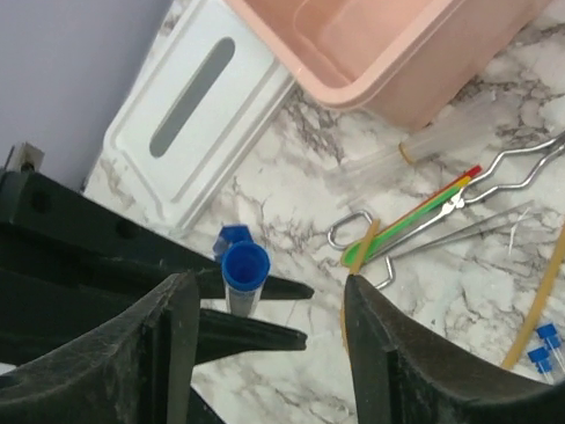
[request] Which way, and how far, should the hand shift sideways to be centered on the blue plastic cap seen at (246, 265)? Answer in millimeters.
[reply] left: 7 mm
[request] please estimate depth for the blue plastic cap seen at (246, 265)
Answer in millimeters.
[reply] about 144 mm
[request] In the left-right direction, how far is the pink plastic tub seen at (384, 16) from the fingers? Answer in millimeters.
[reply] right: 101 mm
[request] What is the remaining forward travel for the fingers to reach the pink plastic tub? Answer in millimeters.
[reply] about 385 mm
